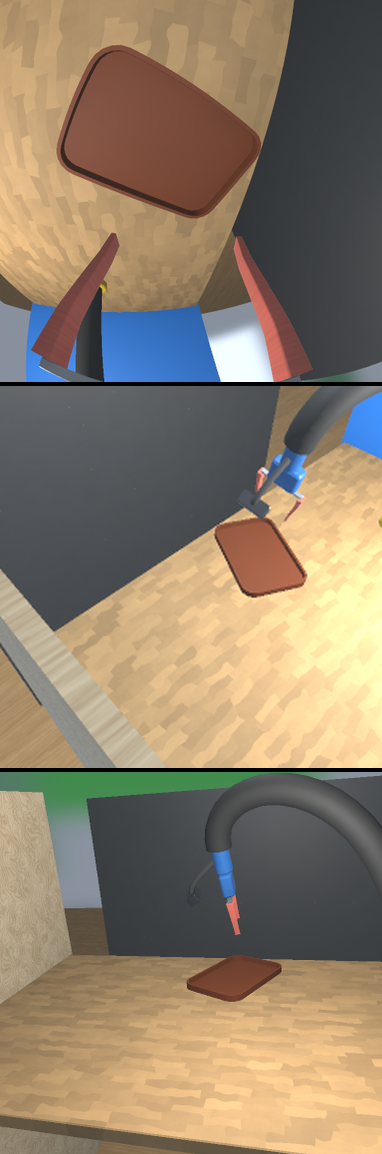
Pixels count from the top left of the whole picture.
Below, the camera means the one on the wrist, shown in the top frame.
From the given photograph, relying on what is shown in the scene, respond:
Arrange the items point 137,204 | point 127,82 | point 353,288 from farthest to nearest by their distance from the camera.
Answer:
point 353,288 > point 137,204 > point 127,82

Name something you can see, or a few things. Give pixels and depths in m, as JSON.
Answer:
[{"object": "tray", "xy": [153, 135], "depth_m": 0.234}]

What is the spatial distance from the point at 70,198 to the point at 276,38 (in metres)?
0.408

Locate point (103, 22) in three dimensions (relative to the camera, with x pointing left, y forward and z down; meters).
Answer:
(0.103, 0.131, -0.197)

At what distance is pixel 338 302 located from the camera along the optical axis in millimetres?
364

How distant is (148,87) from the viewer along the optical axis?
19.4 centimetres

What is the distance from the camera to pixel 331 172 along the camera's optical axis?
447 mm

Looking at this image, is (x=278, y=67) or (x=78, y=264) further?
(x=78, y=264)

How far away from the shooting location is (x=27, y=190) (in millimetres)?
231

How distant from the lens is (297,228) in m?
0.598

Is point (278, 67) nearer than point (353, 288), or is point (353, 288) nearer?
point (278, 67)

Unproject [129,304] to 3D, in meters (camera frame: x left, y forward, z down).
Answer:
(0.232, 0.567, 0.424)

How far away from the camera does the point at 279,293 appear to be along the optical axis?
65.2 centimetres

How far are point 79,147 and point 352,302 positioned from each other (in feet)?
2.450

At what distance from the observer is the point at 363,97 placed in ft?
0.958

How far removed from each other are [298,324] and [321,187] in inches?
21.77

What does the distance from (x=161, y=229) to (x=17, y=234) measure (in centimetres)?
35.0

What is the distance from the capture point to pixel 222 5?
14.2 cm
